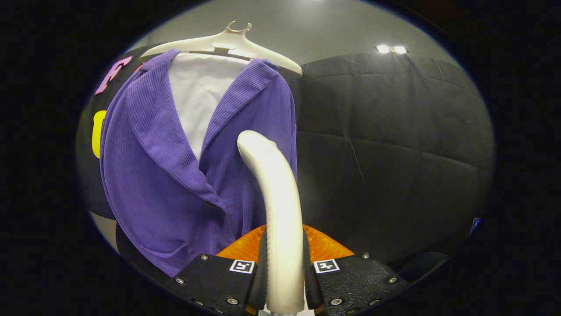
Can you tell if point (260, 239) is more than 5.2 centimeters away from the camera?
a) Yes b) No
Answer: a
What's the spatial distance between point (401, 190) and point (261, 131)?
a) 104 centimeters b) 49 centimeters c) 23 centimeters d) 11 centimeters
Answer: b
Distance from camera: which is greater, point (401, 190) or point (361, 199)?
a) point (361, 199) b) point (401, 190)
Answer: a
